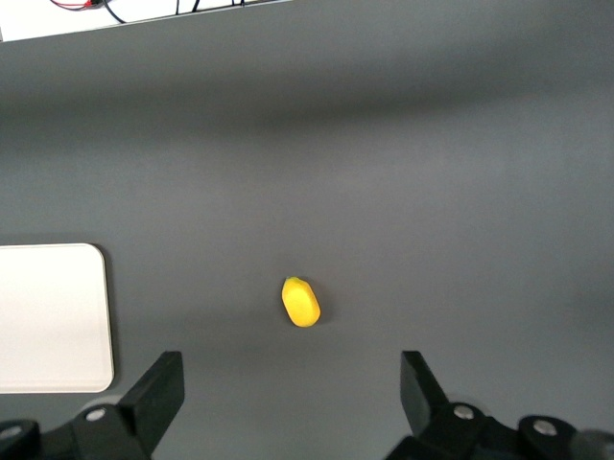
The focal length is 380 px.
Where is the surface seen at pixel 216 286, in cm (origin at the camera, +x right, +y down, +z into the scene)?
(-15.2, 9.3, 60.0)

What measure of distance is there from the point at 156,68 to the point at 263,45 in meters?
0.167

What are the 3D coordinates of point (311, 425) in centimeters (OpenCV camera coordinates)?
(-0.3, 31.8, 61.1)

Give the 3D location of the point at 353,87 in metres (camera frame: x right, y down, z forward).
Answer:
(0.060, -0.206, 0.560)

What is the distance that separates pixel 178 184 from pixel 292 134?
19.2 cm

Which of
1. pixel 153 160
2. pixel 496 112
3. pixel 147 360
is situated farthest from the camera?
pixel 147 360

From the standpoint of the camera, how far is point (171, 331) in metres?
0.613

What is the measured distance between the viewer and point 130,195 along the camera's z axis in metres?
0.600

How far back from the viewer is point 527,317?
22.54 inches

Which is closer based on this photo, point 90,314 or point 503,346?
point 503,346

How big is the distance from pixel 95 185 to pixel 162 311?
227 mm

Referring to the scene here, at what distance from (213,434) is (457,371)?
0.404 meters

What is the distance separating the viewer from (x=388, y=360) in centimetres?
59.9

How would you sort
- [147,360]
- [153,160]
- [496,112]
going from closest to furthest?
[496,112] → [153,160] → [147,360]

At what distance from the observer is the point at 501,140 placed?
553 millimetres

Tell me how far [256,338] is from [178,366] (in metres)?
0.484

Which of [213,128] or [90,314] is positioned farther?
[90,314]

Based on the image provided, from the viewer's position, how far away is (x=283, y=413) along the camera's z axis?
2.010 ft

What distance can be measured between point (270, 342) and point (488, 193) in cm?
40.2

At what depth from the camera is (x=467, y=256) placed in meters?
0.570

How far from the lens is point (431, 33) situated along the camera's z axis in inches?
21.54

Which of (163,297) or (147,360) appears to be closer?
(163,297)

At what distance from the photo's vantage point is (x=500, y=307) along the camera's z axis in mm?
573
